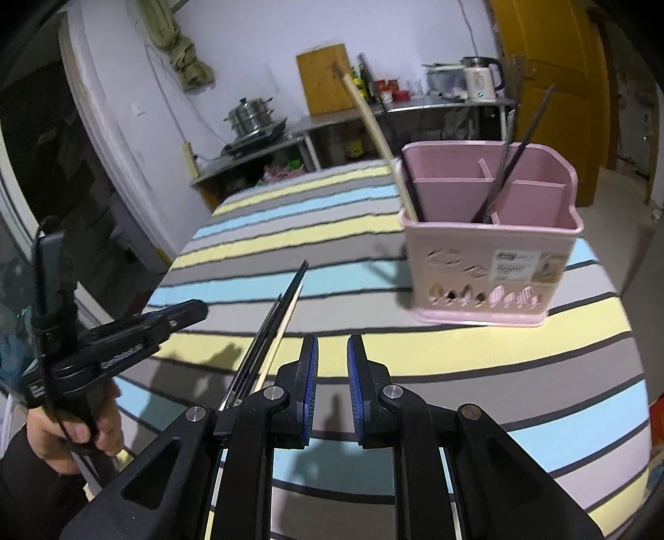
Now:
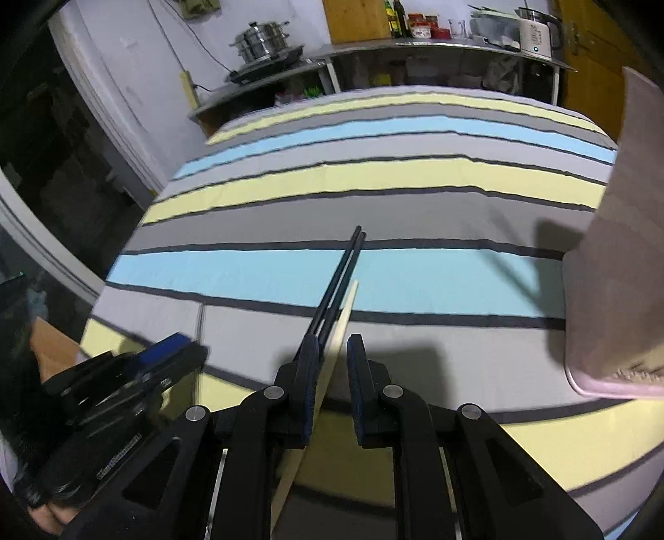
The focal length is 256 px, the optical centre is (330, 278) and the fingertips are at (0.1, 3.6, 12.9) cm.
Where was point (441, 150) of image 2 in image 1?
[358, 212]
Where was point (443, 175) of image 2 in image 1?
[353, 228]
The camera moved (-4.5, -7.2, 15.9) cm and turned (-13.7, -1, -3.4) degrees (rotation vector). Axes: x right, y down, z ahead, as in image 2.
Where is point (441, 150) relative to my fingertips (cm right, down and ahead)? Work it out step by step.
Same point in image 1: (358, 212)
Lens distortion: too large to triangulate
Depth ≈ 20.5 cm
Right of the camera ≈ 10.6 cm
Down from the camera ≈ -12.2 cm
Offset = (right, down, depth) − fingertips = (10.6, -12.2, 20.5) − (0.1, 3.6, 12.9) = (10.5, -15.8, 7.6) cm
Is that point where the fingertips would close? no
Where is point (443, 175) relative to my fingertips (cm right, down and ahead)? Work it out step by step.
Same point in image 1: (353, 228)
Lens distortion: too large to triangulate
Depth ≈ 18.5 cm
Right of the camera ≈ 9.4 cm
Down from the camera ≈ -8.5 cm
Offset = (right, down, depth) − fingertips = (9.4, -8.5, 18.5) − (0.1, 3.6, 12.9) = (9.3, -12.1, 5.6) cm
Is that point where the fingertips would close? no
